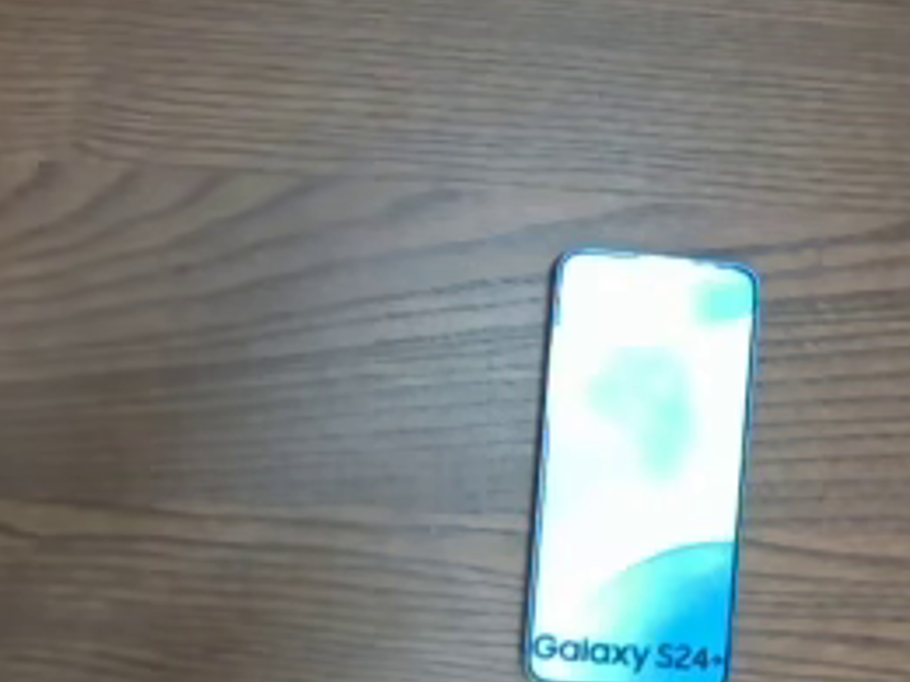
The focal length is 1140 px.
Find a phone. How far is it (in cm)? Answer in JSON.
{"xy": [649, 334], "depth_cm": 41.3}
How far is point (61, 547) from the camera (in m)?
0.41
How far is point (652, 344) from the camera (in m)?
0.41
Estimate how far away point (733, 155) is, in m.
0.43
